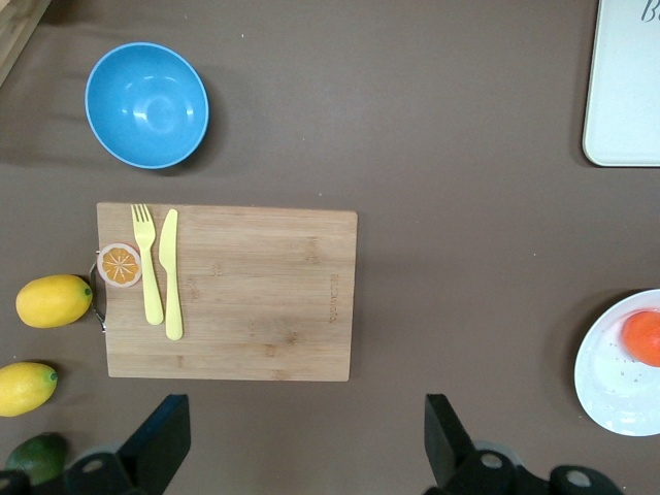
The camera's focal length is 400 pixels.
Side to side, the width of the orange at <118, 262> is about 54 mm.
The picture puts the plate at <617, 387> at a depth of 593 mm.
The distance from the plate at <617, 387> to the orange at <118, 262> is 729 mm.
